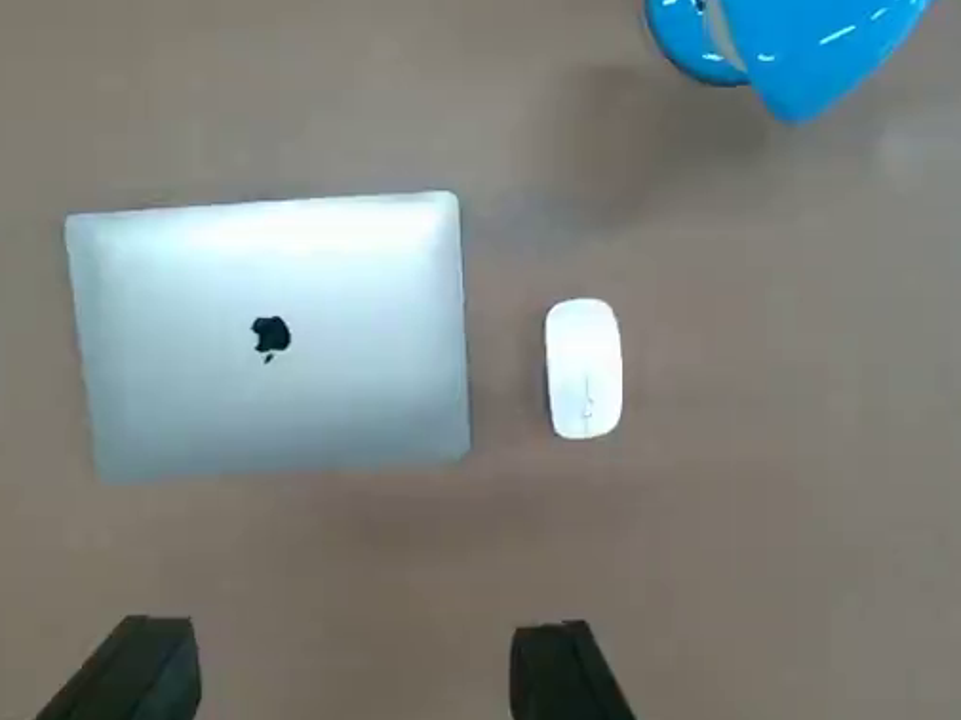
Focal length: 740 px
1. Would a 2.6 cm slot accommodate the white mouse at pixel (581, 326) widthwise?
no
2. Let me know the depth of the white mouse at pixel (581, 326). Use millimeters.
581
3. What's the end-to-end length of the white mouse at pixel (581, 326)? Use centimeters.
11.0
